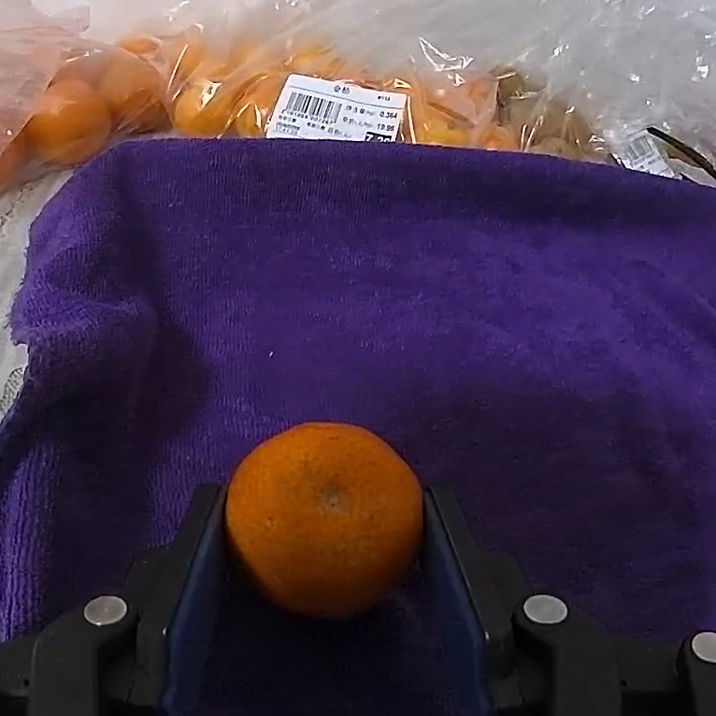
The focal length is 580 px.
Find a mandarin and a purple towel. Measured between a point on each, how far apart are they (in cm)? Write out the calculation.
Mandarin: at (326, 518), depth: about 10.2 cm
Purple towel: at (427, 287), depth: about 20.1 cm
Gap across the image: about 6.5 cm
Depth gap = 20.1 - 10.2 = 9.9 cm
Distance = sqrt(gap across the image^2 + depth gap^2) = sqrt(6.5^2 + 9.9^2) = 11.8 cm
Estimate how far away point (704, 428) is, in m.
0.171
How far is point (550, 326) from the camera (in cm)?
19.7
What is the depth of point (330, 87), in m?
0.243
